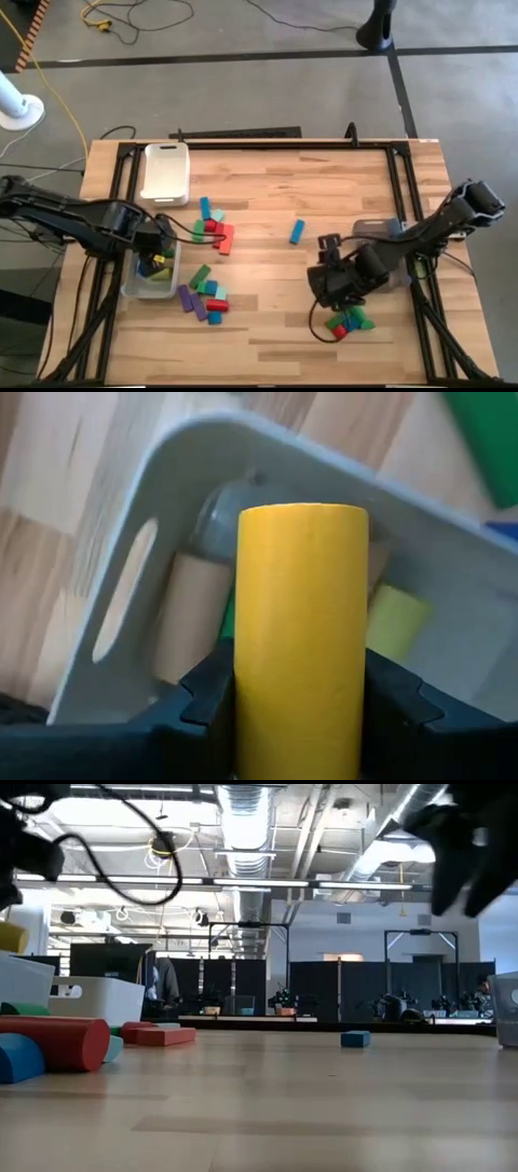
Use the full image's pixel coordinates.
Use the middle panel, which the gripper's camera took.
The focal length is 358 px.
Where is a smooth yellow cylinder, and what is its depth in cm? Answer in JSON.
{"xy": [300, 635], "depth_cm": 7.3}
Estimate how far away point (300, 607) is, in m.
0.07
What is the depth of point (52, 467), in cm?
17.8
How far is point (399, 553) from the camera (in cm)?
18.3
